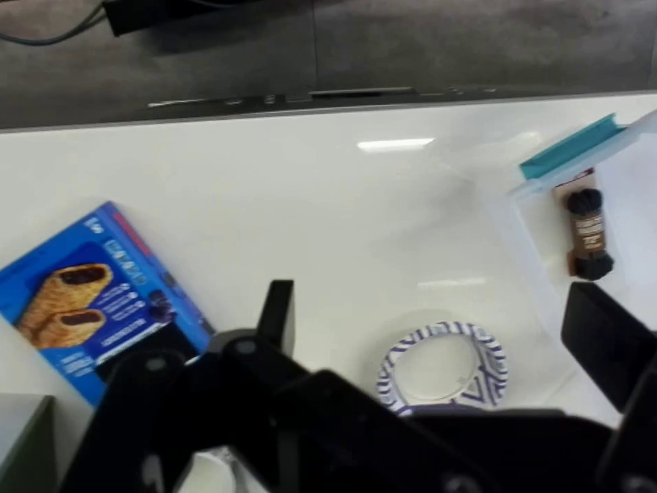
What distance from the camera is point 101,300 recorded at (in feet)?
1.583

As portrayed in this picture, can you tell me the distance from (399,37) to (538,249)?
3.024 feet

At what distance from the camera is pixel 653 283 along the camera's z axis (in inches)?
22.97

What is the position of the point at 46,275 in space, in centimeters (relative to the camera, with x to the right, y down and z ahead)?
(-26.2, 2.7, 47.0)

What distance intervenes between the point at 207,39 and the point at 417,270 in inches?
38.66

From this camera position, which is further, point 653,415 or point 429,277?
point 429,277

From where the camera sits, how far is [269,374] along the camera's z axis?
105mm

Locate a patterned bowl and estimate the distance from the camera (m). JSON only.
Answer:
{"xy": [443, 366], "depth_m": 0.594}

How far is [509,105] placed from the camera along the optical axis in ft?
1.638

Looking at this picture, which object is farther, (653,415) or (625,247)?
(625,247)

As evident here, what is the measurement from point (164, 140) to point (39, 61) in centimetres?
99.9

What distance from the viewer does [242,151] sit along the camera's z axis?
0.491m

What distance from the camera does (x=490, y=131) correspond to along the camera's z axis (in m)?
0.506

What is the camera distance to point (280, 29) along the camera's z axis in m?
1.272

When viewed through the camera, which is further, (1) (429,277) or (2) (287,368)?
(1) (429,277)

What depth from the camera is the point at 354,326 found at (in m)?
0.570

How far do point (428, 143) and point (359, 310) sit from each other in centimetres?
19.7

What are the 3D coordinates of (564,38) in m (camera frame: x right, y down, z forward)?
(0.626, -0.552, 1.327)
